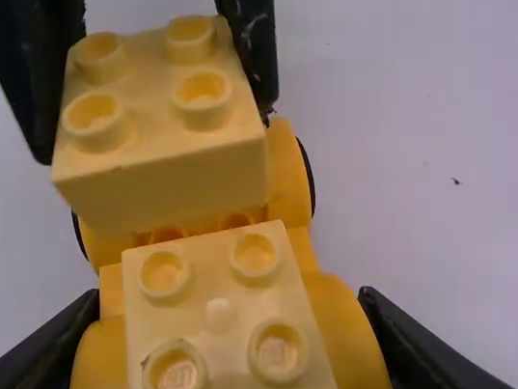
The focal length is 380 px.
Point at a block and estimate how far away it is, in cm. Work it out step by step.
Position in the image: (222, 325)
Opposite edges: (126, 317), (311, 309)
Size in pixels = sqrt((311 - 126)^2 + (317 - 309)^2) = 185 px
True size: about 3.2 cm
Distance from the camera = focal length * true size / size in pixels = 380 * 3.2 / 185 = 6.6 cm
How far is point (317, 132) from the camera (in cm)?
14.0
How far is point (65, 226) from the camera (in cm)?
12.0
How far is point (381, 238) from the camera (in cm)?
11.3
